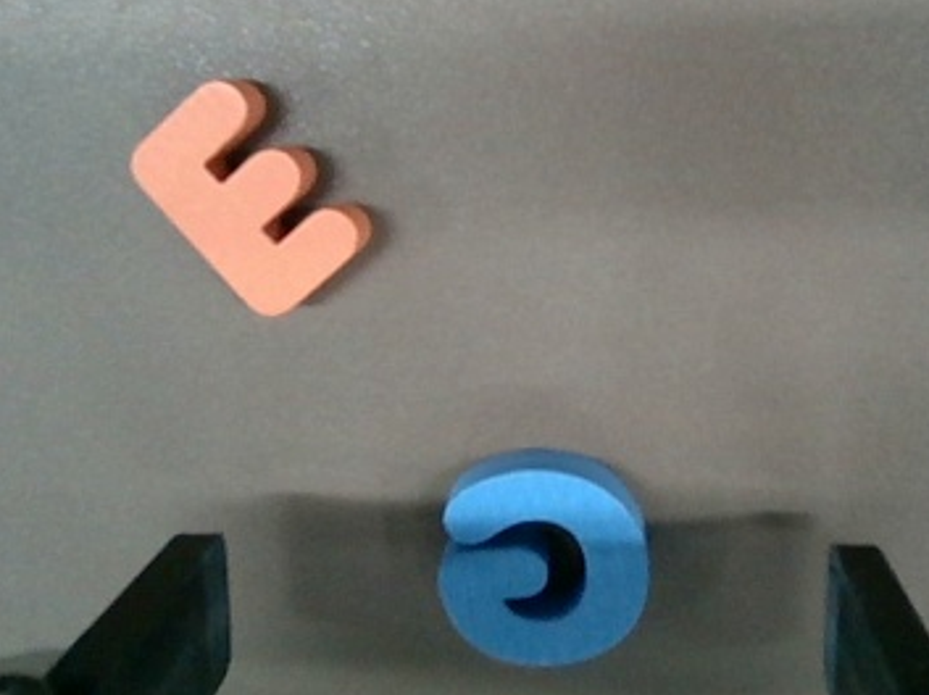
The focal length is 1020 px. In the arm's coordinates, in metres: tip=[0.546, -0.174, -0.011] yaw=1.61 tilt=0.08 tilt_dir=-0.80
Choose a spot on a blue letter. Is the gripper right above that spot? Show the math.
Blue letter: at (546, 556)
Going straight down, the gripper lands at: (528, 591)
Offset right in the picture ≈ 0.004 m
Offset up in the picture ≈ 0.011 m
Picture right, in the arm's axes = (cos(yaw), sin(yaw)) = (cos(1.61), sin(1.61)) = (-0.039, 0.999)
Picture up, in the arm's axes = (-sin(yaw), cos(yaw)) = (-0.999, -0.039)
Move = offset right · picture right + offset up · picture up = 0.004 · (-0.039, 0.999) + 0.011 · (-0.999, -0.039) = (-0.011, 0.004) m
Target = tip + move = (0.546, -0.174) + (-0.011, 0.004) = (0.535, -0.170) m
Length of the move = √((-0.011)² + 0.004²) = 0.012 m
Lined up (within 0.02 m)? 0.012 < 0.02, so yes
